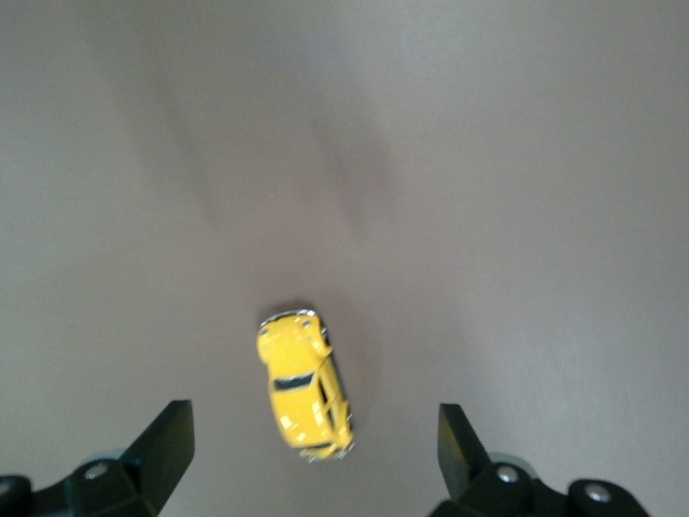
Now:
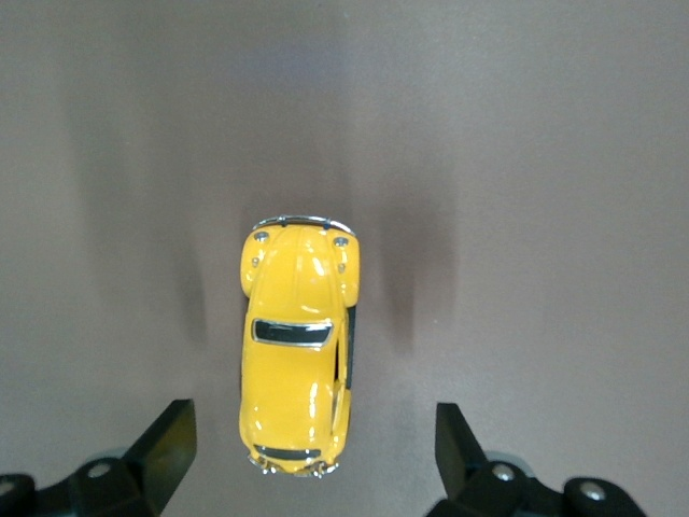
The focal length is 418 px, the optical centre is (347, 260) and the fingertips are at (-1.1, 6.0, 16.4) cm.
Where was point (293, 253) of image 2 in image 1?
[282, 337]
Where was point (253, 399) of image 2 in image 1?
[284, 423]
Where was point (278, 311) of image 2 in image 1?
[283, 372]
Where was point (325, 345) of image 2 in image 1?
[312, 384]
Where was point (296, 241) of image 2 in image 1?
[283, 330]
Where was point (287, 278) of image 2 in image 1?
[283, 352]
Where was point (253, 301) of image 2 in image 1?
[269, 370]
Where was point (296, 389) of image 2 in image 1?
[305, 412]
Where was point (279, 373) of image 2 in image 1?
[293, 406]
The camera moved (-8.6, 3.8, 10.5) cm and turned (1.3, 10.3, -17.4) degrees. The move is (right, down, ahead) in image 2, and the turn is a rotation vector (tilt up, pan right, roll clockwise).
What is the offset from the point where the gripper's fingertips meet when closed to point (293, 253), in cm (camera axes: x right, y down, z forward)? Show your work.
Same point in image 1: (282, 337)
Lens distortion: small
Corrected for the turn = (282, 337) rotated by (-1.3, -10.3, 17.4) degrees = (180, 315)
Disparity in x = 180 − 293 = -113 px
Pixels from centre = 180 − 347 = -167 px
Depth = (focal length × move right − pixels from centre × move ahead) ÷ disparity = (418 × (-8.6) − (-167) × 10.5) ÷ (-113) = (-3594.8 − (-1753.5)) ÷ (-113) = -1841.3 ÷ (-113) = 16.3 cm
Right of the camera = (x − centre x) × depth ÷ focal length = (293 − 347) × 16.3 ÷ 418 = -2.1 cm
Down from the camera = (y − centre y) × depth ÷ focal length = (253 − 260) × 16.3 ÷ 418 = -0.3 cm
Offset = (right, down, depth) − fingertips = (-2.1, -0.3, 16.3) − (-1.1, 6.0, 16.4) = (-1.0, -6.3, -0.1) cm
Would closing now pinch that exact spot? no
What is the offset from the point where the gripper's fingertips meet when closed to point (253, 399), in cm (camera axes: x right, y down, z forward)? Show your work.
Same point in image 1: (284, 423)
Lens distortion: small
Corrected for the turn = (284, 423) rotated by (-1.3, -10.3, 17.4) degrees = (153, 403)
Disparity in x = 153 − 253 = -100 px
Pixels from centre = 153 − 347 = -194 px
Depth = (focal length × move right − pixels from centre × move ahead) ÷ disparity = (418 × (-8.6) − (-194) × 10.5) ÷ (-100) = (-3594.8 − (-2037)) ÷ (-100) = -1557.8 ÷ (-100) = 15.6 cm
Right of the camera = (x − centre x) × depth ÷ focal length = (253 − 347) × 15.6 ÷ 418 = -3.5 cm
Down from the camera = (y − centre y) × depth ÷ focal length = (399 − 260) × 15.6 ÷ 418 = 5.2 cm
Offset = (right, down, depth) − fingertips = (-3.5, 5.2, 15.6) − (-1.1, 6.0, 16.4) = (-2.4, -0.8, -0.8) cm
Would closing now pinch that exact spot? maybe
